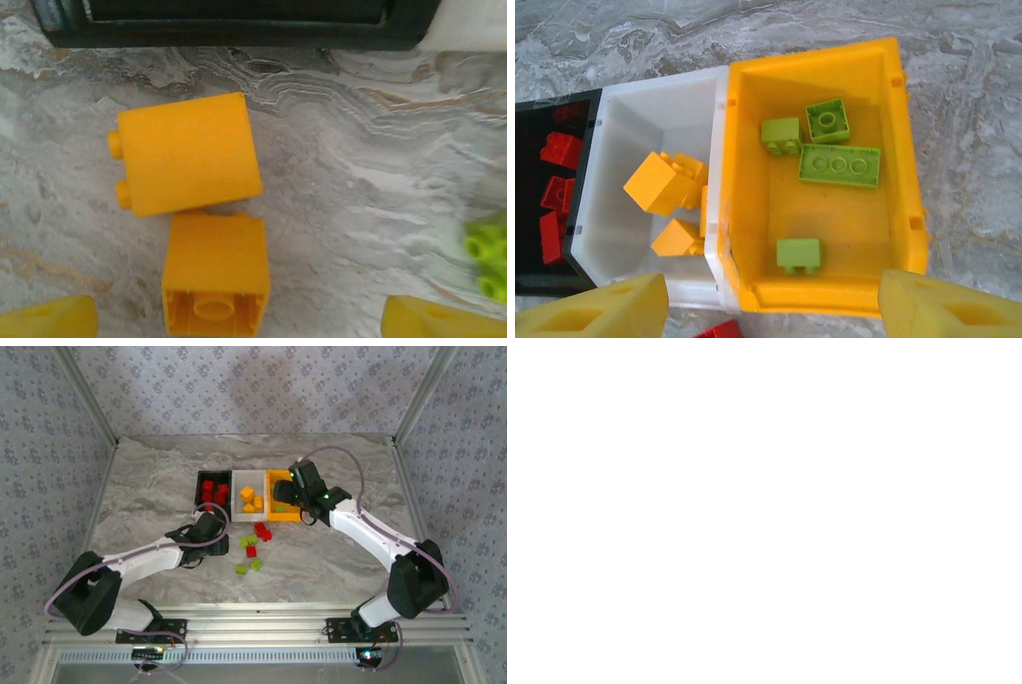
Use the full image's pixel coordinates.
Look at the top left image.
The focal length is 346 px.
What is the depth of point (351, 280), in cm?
13.3
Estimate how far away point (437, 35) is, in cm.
10.9
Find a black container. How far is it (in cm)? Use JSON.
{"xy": [230, 27], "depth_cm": 10.6}
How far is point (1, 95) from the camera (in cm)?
13.0
